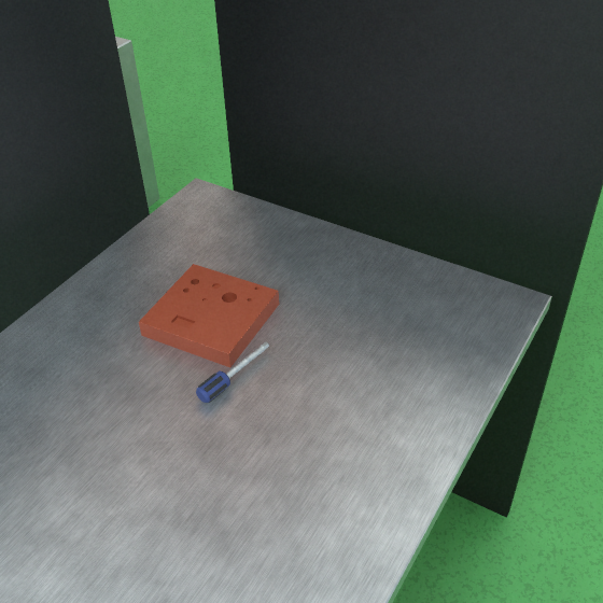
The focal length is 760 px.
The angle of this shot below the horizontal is 42 degrees.
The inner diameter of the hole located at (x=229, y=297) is 2.3 centimeters.
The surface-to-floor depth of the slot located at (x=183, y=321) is 0.5 centimeters.
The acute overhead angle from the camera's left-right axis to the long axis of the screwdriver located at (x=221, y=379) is 48 degrees.
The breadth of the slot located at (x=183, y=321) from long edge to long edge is 1.7 centimeters.
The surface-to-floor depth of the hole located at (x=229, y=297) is 1.3 centimeters.
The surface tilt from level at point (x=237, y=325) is 0 degrees.
